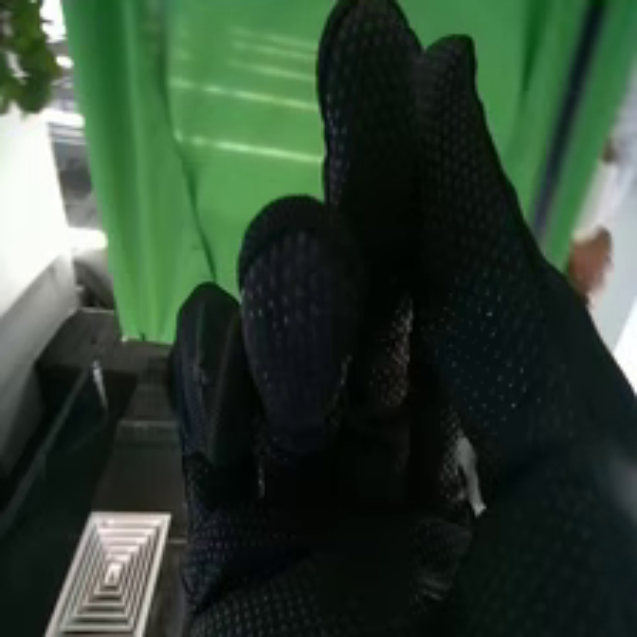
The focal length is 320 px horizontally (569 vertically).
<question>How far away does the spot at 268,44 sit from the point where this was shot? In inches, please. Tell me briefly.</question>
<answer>Roughly 40.9 in.</answer>
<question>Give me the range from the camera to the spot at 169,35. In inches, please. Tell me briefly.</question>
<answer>About 39.9 in from the camera.</answer>
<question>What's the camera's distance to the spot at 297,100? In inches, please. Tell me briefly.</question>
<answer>Estimated at 43.7 in.</answer>
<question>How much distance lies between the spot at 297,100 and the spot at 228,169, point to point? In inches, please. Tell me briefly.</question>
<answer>About 11.3 in apart.</answer>
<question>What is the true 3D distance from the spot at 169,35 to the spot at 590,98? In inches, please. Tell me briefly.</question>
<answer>My estimate is 54.5 in.</answer>
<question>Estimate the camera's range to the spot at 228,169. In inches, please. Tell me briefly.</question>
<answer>That's 46.2 in.</answer>
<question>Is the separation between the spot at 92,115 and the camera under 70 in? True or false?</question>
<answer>true</answer>
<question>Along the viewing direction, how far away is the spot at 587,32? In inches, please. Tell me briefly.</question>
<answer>I'd say 40.0 in.</answer>
